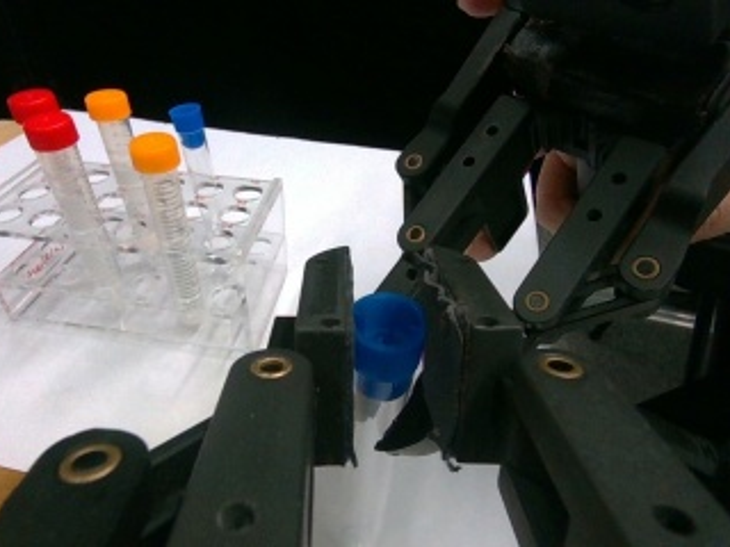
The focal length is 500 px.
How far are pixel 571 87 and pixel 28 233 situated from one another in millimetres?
255

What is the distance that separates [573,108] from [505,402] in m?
0.089

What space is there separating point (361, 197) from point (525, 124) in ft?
0.937

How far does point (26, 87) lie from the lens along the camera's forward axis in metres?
1.184

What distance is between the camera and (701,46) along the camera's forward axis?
11.2 cm

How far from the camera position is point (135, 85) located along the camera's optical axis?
3.510 feet

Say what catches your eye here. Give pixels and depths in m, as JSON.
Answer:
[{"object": "blue screw cap", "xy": [386, 340], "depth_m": 0.093}]

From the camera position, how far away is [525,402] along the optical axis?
6.8cm

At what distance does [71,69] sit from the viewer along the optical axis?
1.106 m

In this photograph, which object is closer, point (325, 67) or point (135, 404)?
point (135, 404)

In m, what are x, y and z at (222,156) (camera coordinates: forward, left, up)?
(0.464, 0.136, 0.111)

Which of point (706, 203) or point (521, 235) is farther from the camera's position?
point (521, 235)

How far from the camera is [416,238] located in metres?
0.133

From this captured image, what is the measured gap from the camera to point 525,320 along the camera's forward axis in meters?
0.110

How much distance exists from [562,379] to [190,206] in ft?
0.821

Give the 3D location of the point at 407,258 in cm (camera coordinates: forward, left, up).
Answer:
(13.3, -1.1, 0.4)

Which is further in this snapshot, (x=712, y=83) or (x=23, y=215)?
(x=23, y=215)

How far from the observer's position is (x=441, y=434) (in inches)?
3.29
